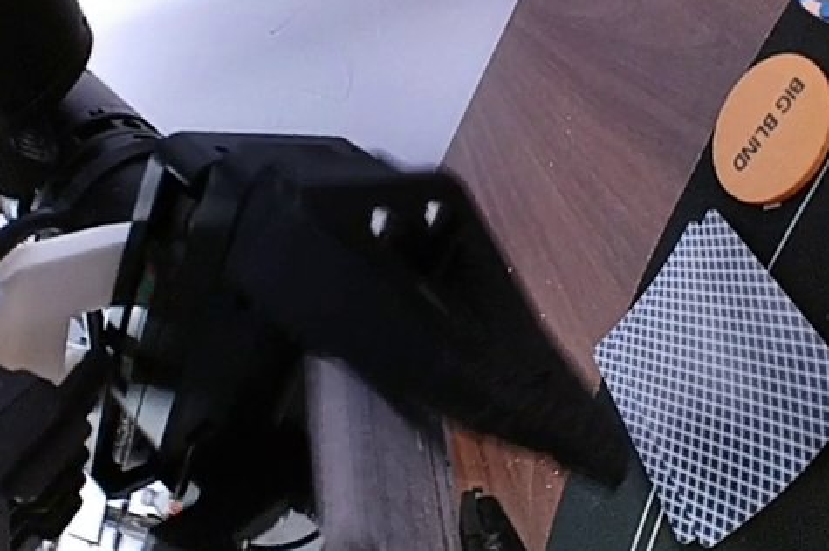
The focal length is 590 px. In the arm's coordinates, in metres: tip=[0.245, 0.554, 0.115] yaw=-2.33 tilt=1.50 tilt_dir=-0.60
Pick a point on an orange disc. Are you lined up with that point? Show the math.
Orange disc: pixel (775, 129)
Where the gripper would land if it went straight down: (423, 520)
Gap right in the image ≈ 0.070 m
Gap up in the image ≈ 0.093 m
Image right, in the arm's axes = (cos(yaw), sin(yaw)) = (cos(-2.33), sin(-2.33)) = (-0.688, -0.725)
Image up, in the arm's axes = (-sin(yaw), cos(yaw)) = (0.725, -0.688)
Move = gap right * image right + gap up * image up = 0.070 * (-0.688, -0.725) + 0.093 * (0.725, -0.688) = (0.019, -0.115) m
New position = tip + move = (0.245, 0.554) + (0.019, -0.115) = (0.264, 0.439) m
Length of the move = sqrt(0.019^2 + (-0.115)^2) = 0.117 m
Lined up (within 0.02 m)? 0.117 >= 0.02, so no
